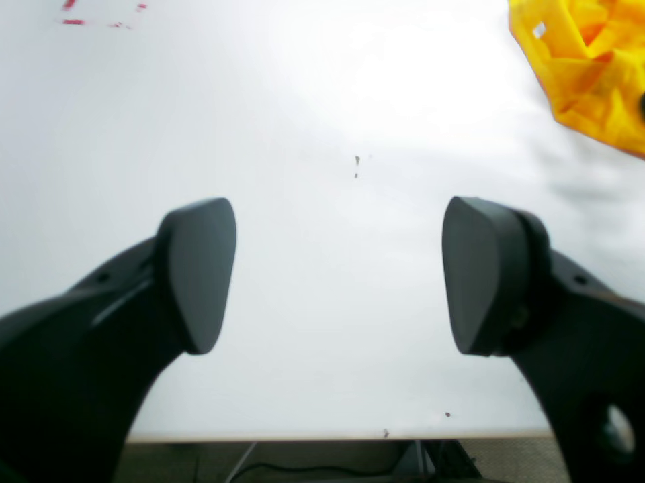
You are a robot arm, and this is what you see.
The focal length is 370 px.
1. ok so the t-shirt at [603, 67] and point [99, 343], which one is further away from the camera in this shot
the t-shirt at [603, 67]
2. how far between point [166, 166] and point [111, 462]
roughly 24.6 cm
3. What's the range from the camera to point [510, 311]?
roughly 7.3 cm
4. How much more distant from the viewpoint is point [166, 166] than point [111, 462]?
roughly 21.2 cm
